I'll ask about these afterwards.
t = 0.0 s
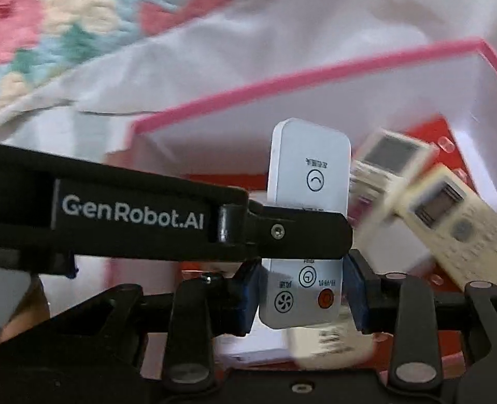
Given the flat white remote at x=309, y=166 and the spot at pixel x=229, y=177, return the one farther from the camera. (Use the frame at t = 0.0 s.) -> The spot at pixel x=229, y=177.
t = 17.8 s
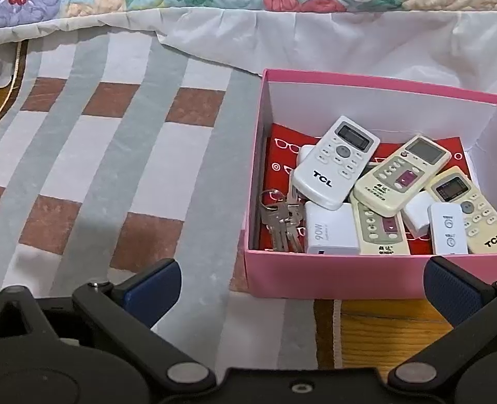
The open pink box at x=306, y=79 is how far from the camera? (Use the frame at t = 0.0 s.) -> 26.5 cm.
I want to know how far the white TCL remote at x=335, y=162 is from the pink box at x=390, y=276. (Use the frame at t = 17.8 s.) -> 13.2 cm.
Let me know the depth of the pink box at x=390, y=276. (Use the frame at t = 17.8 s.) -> 30.4 cm.
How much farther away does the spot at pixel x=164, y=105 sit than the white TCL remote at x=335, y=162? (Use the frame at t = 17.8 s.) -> 13.5 cm.
